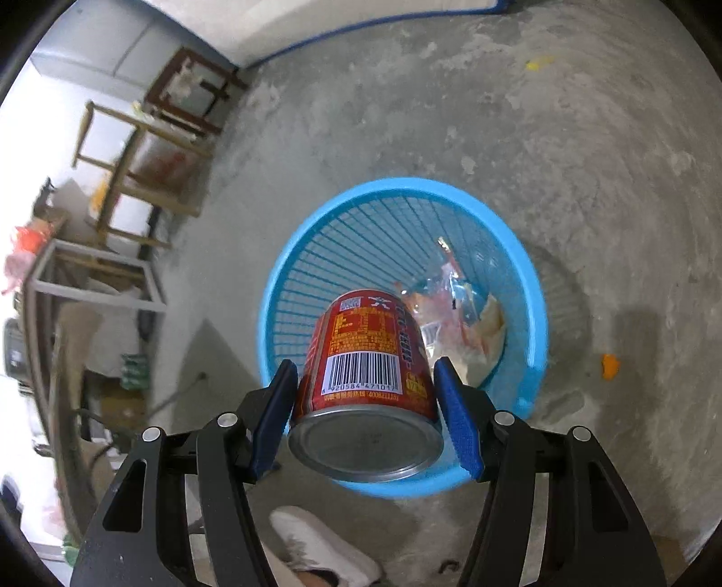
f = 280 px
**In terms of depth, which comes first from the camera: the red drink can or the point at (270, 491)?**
The red drink can.

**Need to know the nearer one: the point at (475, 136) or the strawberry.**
No strawberry in view.

